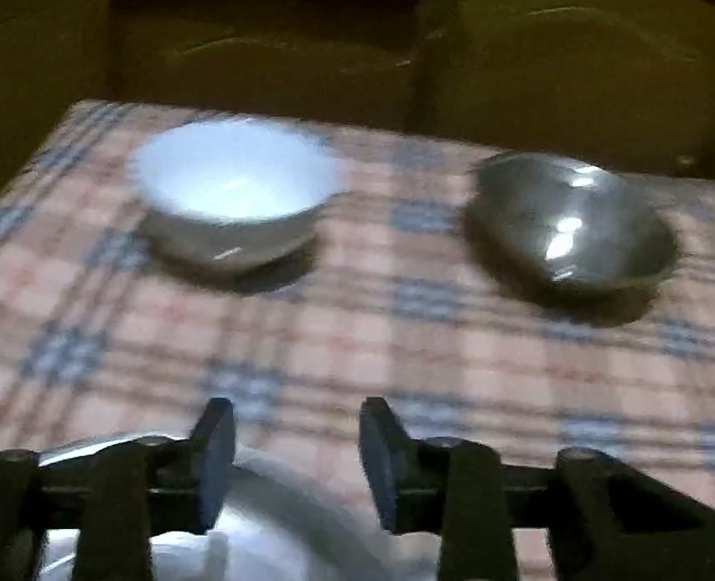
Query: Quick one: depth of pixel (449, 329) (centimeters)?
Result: About 38.7 cm from the camera.
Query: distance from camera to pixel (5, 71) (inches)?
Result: I'd say 28.0 in.
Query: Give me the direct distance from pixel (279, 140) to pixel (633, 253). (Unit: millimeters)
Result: Best guess: 280 mm.
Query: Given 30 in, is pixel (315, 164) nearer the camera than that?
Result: yes
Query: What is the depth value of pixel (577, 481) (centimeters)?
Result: 8.9 cm or so.
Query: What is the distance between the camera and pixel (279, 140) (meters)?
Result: I'd estimate 0.417 m.
